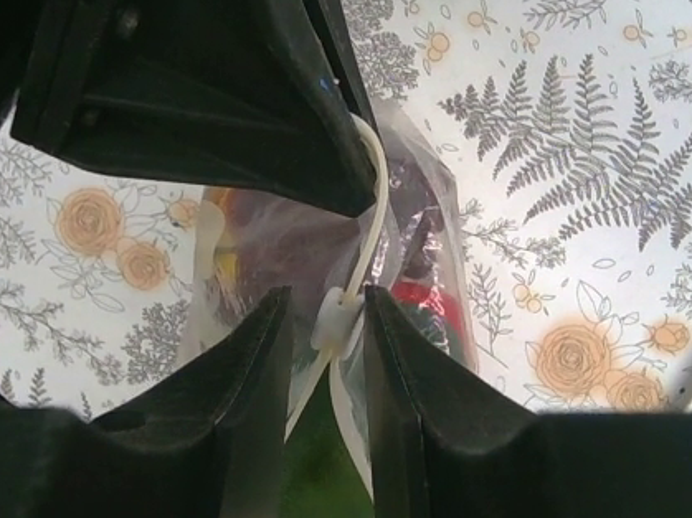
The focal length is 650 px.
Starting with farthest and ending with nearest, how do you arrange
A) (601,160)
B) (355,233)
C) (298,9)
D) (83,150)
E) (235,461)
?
(601,160), (355,233), (83,150), (298,9), (235,461)

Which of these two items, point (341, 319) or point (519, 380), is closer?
point (341, 319)

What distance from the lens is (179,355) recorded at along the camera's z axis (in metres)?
0.379

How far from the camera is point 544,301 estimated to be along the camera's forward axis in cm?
37.3

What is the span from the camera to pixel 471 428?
7.6 centimetres

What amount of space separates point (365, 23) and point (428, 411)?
0.323 meters

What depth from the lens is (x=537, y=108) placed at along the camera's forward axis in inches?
14.40

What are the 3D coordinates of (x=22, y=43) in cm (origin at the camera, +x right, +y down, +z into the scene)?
(-6.5, -4.3, 12.5)

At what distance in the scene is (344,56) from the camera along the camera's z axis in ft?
0.467

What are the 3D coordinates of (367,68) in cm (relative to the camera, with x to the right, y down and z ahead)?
(1.2, -10.9, 36.7)

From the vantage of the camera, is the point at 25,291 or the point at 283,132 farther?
the point at 25,291

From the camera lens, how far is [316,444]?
171 mm

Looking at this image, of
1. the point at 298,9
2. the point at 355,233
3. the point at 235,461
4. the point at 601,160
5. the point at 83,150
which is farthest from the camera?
the point at 601,160

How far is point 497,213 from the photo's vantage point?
1.214 ft

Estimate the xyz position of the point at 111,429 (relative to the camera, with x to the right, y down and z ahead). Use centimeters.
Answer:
(-2.6, 1.9, 7.2)

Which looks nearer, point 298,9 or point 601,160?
point 298,9

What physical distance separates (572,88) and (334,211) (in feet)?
0.822

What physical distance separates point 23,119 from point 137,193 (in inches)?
10.07

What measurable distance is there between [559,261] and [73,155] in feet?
0.972

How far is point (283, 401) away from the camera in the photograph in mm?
132

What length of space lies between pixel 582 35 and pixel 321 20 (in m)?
0.281

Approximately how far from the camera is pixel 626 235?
1.210 ft

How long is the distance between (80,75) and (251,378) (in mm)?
65
